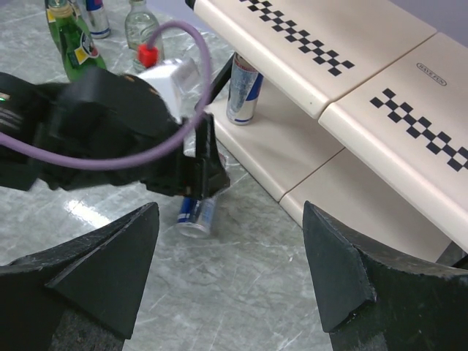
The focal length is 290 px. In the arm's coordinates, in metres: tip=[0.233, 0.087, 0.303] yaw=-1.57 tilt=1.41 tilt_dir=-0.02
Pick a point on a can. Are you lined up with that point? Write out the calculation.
Can: pixel (246, 82)
Spot straight below the gripper: (219, 294)
Error right in the image: about 0.027 m
Error up in the image: about 0.291 m
Image right, in the arm's axes = (cos(yaw), sin(yaw)) = (cos(-1.57), sin(-1.57)) = (0.001, -1.000)
Image up, in the arm's axes = (-sin(yaw), cos(yaw)) = (1.000, 0.001)
Move = error right * image right + error up * image up = 0.027 * (0.001, -1.000) + 0.291 * (1.000, 0.001) = (0.291, -0.027) m
Goal = tip + move = (0.233, 0.087) + (0.291, -0.027) = (0.524, 0.060) m
Distance to move = sqrt(0.291^2 + (-0.027)^2) = 0.292 m
Lined up (within 0.02 m)? 0.292 >= 0.02, so no
